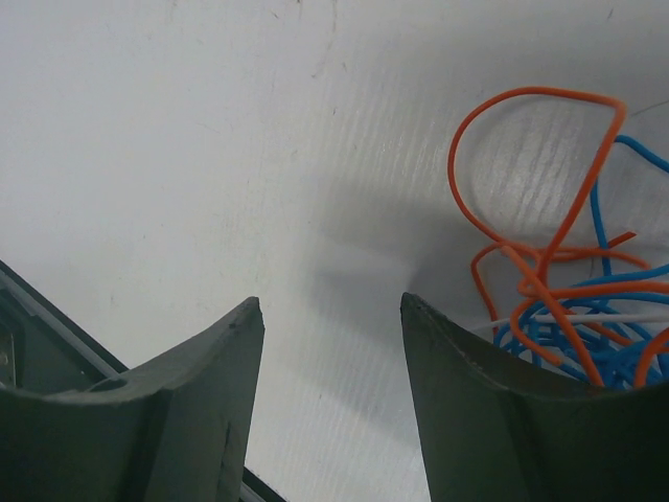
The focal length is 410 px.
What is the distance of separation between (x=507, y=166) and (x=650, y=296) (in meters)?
0.052

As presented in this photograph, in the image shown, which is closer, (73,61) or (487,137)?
(487,137)

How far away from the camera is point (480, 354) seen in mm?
91

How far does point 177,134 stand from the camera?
8.25 inches

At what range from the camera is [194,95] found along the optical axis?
7.79 inches

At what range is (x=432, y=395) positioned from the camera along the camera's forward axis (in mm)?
106

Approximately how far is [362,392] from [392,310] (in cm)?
4.1

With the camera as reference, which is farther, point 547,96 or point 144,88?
point 144,88

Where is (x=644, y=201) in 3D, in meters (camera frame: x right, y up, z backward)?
(0.083, 0.015, -0.108)

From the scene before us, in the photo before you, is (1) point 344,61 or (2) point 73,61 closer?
(1) point 344,61

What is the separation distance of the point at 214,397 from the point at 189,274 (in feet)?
0.473

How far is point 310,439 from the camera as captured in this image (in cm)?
19.3

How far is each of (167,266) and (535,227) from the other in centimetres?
19.2

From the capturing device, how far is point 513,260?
12.6cm

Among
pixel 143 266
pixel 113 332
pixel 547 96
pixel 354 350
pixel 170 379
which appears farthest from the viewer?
pixel 113 332

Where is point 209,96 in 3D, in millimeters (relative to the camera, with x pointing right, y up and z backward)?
(-60, 76, -192)

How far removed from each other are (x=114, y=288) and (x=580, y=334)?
0.269 metres

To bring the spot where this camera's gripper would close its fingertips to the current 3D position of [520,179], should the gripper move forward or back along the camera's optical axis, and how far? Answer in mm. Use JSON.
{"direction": "back", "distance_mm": 25}

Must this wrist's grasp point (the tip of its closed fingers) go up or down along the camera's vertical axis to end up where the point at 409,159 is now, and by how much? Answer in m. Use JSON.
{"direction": "up", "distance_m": 0.052}

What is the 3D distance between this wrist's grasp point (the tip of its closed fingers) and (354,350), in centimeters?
3.1

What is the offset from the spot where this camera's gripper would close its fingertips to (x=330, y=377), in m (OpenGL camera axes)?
(-0.001, -0.035, -0.030)

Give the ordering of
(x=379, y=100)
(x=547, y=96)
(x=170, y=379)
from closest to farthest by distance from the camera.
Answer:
(x=170, y=379) < (x=547, y=96) < (x=379, y=100)

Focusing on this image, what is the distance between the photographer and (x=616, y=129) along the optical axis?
109 millimetres

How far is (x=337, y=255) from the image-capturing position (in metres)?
0.167

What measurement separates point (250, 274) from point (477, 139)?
11.9 centimetres

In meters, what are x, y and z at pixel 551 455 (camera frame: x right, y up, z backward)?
(0.028, -0.026, -0.053)

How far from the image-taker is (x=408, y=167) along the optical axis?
0.144m
